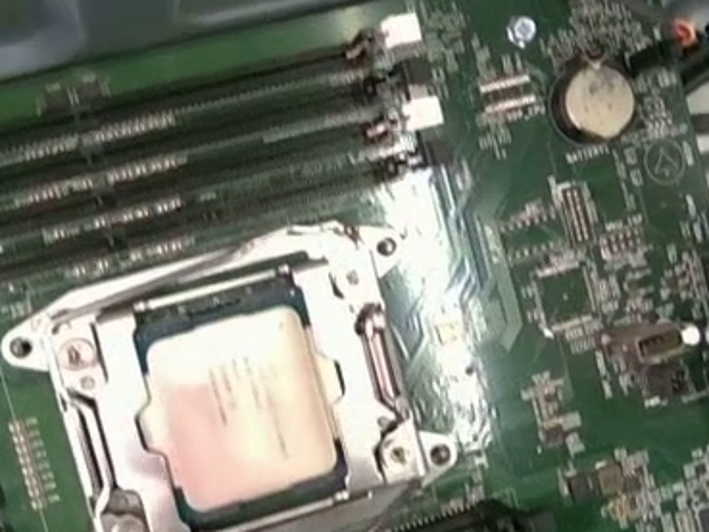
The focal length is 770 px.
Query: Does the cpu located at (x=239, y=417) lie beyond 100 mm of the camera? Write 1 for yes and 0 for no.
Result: 1
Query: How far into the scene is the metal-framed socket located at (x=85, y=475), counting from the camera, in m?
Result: 0.174 m
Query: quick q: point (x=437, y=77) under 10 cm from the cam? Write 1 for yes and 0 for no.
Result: 0
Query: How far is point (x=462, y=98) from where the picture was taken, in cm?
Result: 20.7 cm
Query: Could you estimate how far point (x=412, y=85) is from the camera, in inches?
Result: 7.3 in
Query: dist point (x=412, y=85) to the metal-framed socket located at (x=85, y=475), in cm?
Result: 12.1 cm
